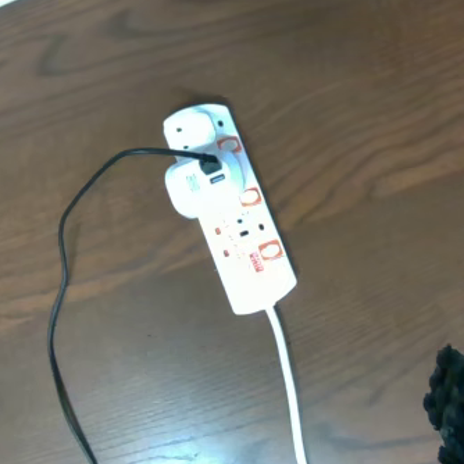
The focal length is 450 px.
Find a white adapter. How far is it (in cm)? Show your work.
Position in the image: (217, 196)
Endpoints: (182, 110), (262, 310)
Apparent size = sqrt((262 - 182)^2 + (310 - 110)^2) = 215 px
True size: about 20.7 cm
Depth = focal length * true size / apparent size = 450 * 20.7 / 215 = 43.3 cm
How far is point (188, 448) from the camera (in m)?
0.43
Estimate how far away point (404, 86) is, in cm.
44.6
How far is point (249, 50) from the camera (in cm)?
47.0
